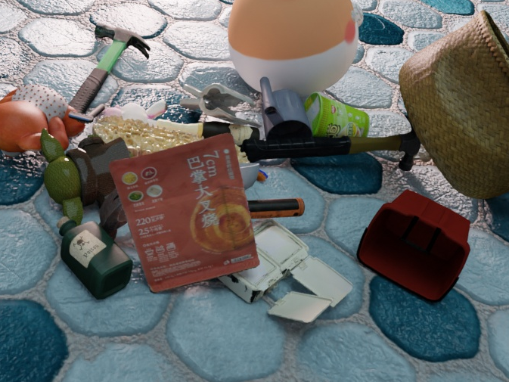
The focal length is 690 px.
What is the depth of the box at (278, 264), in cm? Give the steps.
Edge pixels: (253, 227), (345, 297)
Real span across the line of sight ≈ 16.9 cm
Span in the image = √((345 - 253)² + (297 - 227)²) = 116 px
Depth = focal length × real span / span in the image = 690 × 16.9 / 116 = 100.5 cm
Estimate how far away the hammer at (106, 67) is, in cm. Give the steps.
Edge pixels: (112, 26), (82, 112)
Real span across the line of sight ≈ 17.8 cm
Span in the image = √((112 - 82)² + (112 - 26)²) = 91 px
Depth = focal length × real span / span in the image = 690 × 17.8 / 91 = 135.0 cm
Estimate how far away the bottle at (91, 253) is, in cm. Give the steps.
Edge pixels: (60, 219), (120, 290)
Real span across the line of sight ≈ 13.1 cm
Span in the image = √((120 - 60)² + (290 - 219)²) = 93 px
Depth = focal length × real span / span in the image = 690 × 13.1 / 93 = 97.2 cm
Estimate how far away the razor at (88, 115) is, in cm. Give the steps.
Edge pixels: (68, 115), (106, 106)
Real span across the line of sight ≈ 6.9 cm
Span in the image = √((106 - 68)² + (115 - 106)²) = 39 px
Depth = focal length × real span / span in the image = 690 × 6.9 / 39 = 122.1 cm
